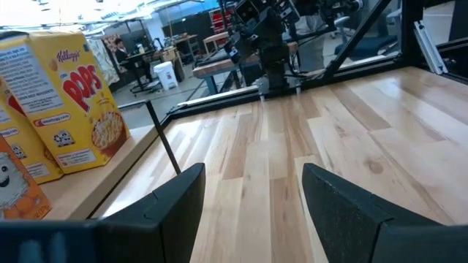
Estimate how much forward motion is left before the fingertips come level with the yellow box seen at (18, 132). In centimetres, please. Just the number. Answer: 9.2
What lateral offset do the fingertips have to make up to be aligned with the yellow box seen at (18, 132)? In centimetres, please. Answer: left: 19.7
